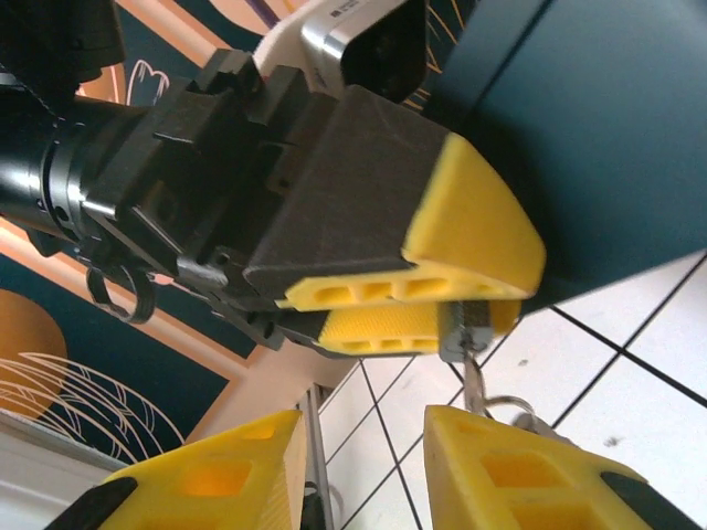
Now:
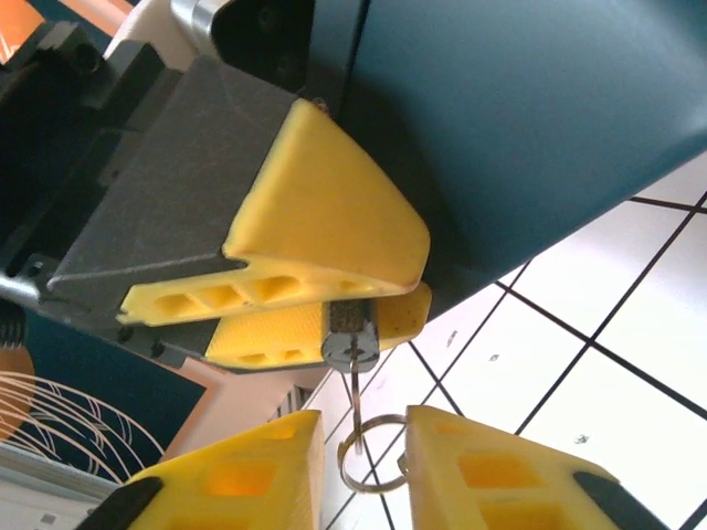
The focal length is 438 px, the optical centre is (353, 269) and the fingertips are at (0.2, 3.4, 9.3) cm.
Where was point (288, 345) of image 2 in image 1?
[393, 335]
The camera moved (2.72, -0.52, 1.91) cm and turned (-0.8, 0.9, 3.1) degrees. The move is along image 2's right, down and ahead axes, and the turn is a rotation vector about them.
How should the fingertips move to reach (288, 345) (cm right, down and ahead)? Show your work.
In image 1: (393, 335)
Lens distortion: small
With the camera's turn undone = (393, 335) rotated by (0.8, -0.9, -3.1) degrees = (389, 327)
Disparity in x = 389 - 288 = 101 px
Pixels from centre = 389 - 353 = 36 px
Depth = (focal length * move right - pixels from centre * move ahead) / disparity = (438 * 2.72 - 36 * 1.91) / 101 = (1191.36 - 68.76) / 101 = 1122.6 / 101 = 11.1 cm
Right of the camera = (x - centre x) * depth / focal length = (288 - 353) * 11.1 / 438 = -1.6 cm
Down from the camera = (y - centre y) * depth / focal length = (345 - 269) * 11.1 / 438 = 1.9 cm
Offset = (right, down, depth) - fingertips = (-1.6, 1.9, 11.1) - (0.2, 3.4, 9.3) = (-1.8, -1.5, 1.8) cm
Between the fingers? no
